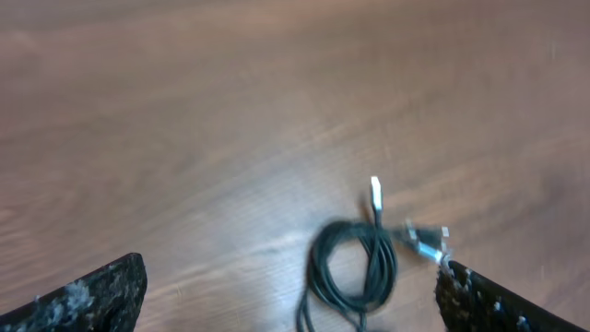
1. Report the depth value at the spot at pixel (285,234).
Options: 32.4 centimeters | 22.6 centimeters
32.4 centimeters
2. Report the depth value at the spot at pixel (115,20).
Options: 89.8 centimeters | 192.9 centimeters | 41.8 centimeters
41.8 centimeters
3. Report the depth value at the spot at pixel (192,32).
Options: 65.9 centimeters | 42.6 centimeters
42.6 centimeters
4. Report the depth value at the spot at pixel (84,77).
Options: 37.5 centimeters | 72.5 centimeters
37.5 centimeters
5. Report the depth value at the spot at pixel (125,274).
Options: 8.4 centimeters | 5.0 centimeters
8.4 centimeters
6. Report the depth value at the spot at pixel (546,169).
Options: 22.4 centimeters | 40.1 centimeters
40.1 centimeters
